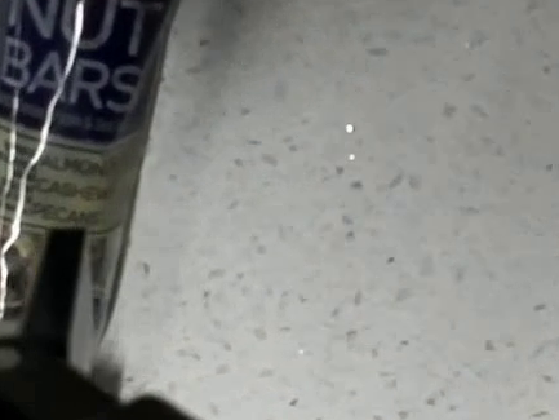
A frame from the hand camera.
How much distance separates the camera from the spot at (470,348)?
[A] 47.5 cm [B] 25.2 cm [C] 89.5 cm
B
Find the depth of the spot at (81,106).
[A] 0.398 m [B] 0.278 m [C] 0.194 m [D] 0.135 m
C
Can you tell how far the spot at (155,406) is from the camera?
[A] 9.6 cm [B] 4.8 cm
A
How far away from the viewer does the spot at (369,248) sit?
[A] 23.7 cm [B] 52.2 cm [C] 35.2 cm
A
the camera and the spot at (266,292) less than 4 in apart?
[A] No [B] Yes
A
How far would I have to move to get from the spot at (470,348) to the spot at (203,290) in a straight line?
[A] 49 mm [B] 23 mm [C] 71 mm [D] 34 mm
C
